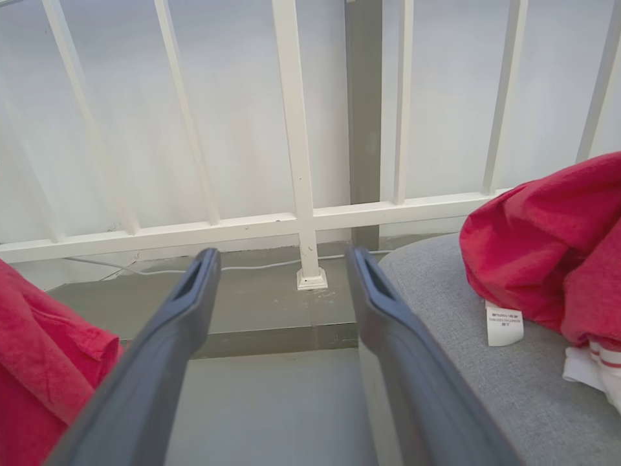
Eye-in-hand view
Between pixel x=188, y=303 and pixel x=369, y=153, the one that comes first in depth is pixel x=188, y=303.
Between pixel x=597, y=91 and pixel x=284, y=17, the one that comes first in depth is pixel x=284, y=17.
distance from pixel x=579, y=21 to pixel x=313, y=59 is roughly 623 mm
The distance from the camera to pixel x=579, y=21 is 771 mm.
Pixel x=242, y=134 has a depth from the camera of 855 mm.
